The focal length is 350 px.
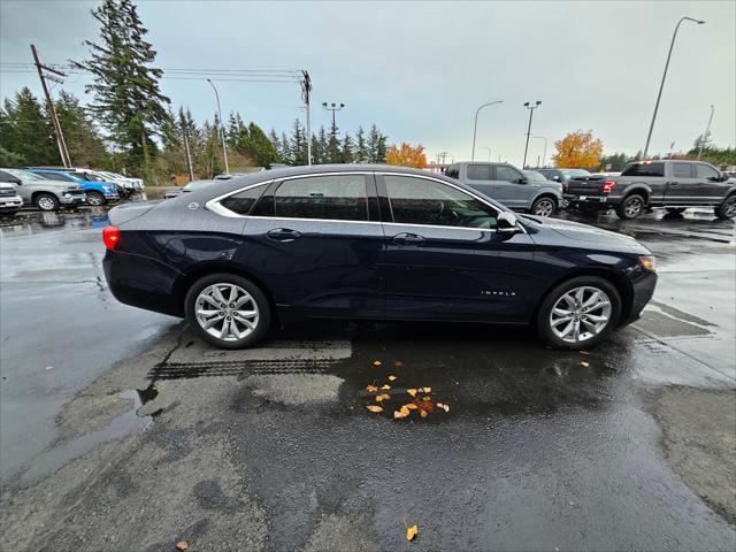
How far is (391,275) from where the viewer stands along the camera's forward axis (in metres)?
3.19

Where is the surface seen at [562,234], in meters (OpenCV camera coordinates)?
(1.87, -0.40, 3.36)

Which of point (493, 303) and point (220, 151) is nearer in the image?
point (493, 303)

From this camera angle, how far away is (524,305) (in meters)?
3.34

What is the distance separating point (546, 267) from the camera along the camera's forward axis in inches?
128

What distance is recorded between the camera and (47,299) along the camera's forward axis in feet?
15.5

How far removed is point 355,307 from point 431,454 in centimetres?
148

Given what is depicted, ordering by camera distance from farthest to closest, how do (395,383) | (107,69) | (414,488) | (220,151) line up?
(220,151) > (107,69) > (395,383) > (414,488)

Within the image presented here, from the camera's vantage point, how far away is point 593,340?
3.47 m

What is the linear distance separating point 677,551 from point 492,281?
2.04 m

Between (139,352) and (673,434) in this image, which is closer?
(673,434)

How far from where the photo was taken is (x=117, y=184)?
2034 centimetres

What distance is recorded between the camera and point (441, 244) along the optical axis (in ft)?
10.3

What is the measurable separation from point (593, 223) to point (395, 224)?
12.1 metres

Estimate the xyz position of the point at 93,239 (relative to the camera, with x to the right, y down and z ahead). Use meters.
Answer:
(-7.02, -0.93, 8.95)

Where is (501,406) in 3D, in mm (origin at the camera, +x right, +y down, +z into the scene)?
(1022, 996, 2668)

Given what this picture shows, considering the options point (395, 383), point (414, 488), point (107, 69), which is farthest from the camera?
point (107, 69)

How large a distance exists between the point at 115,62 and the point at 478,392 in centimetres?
5108

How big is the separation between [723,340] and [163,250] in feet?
19.3

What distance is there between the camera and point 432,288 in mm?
3227

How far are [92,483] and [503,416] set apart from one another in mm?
2602

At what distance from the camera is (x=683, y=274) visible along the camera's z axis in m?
6.33

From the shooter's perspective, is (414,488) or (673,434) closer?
(414,488)
